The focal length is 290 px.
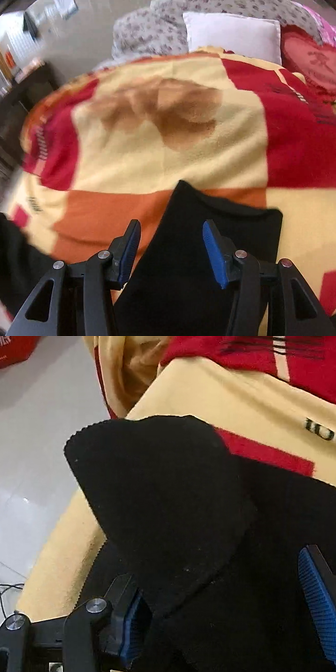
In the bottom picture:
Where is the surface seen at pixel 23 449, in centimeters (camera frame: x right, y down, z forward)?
(-52.2, -17.6, 92.6)

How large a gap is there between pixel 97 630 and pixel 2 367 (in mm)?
1624

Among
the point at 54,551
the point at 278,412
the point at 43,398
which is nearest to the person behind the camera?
the point at 54,551

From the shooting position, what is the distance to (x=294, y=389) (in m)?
0.206

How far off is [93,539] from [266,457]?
123 millimetres

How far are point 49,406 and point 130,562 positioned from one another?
110.7 cm

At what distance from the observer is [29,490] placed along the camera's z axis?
2.747ft

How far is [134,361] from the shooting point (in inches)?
14.41

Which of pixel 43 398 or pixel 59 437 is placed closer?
pixel 59 437

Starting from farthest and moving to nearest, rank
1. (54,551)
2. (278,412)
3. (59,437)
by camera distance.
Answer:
(59,437), (278,412), (54,551)

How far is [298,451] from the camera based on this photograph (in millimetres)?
185

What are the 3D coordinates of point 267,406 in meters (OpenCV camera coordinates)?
(0.075, -0.075, 0.203)

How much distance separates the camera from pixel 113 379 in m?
0.388

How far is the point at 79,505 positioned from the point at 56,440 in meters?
0.847

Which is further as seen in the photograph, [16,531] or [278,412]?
[16,531]

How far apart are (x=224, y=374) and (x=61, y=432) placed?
2.783ft

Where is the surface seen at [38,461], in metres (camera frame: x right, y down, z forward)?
(-0.441, -0.132, 0.893)

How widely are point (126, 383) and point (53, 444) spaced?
0.623m

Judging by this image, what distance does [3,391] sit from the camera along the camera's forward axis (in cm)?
112.3

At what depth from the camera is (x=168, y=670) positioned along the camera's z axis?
11.1 centimetres

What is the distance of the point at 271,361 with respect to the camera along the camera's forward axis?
8.83 inches

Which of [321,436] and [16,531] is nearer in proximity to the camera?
[321,436]

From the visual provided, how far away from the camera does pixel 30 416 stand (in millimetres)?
1009
